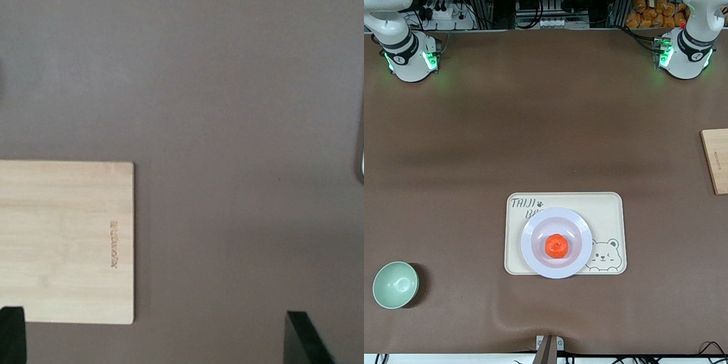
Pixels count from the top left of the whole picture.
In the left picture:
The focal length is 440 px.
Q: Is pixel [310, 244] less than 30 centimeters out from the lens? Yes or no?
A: no
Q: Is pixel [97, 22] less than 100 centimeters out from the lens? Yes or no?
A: yes
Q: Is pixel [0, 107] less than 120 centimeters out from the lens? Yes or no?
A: yes
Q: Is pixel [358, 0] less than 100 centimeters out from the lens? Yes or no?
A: yes
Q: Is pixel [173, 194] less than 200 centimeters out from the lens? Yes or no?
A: yes
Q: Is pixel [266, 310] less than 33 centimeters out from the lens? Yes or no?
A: no
